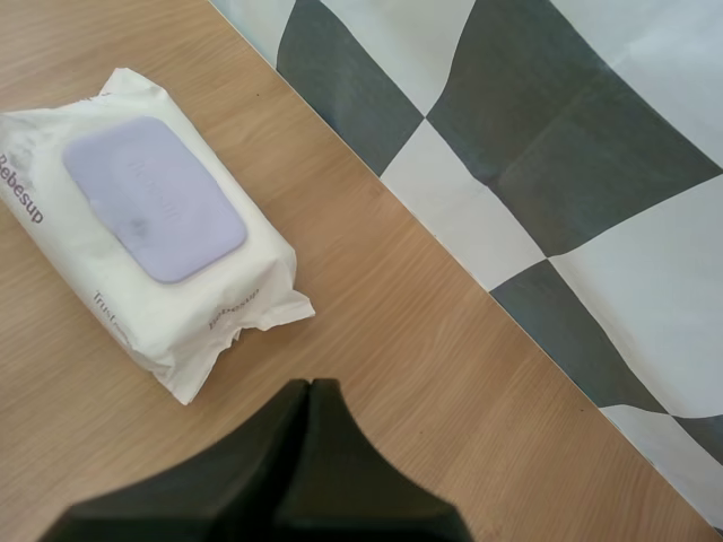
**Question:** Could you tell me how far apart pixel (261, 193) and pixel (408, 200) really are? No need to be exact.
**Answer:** Approx. 0.14 m

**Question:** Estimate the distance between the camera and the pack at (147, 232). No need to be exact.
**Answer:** Approx. 0.26 m

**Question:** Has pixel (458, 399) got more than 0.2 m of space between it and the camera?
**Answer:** Yes

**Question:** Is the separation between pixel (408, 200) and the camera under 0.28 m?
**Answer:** No

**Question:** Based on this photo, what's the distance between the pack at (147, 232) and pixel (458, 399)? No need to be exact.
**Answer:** Approx. 0.28 m

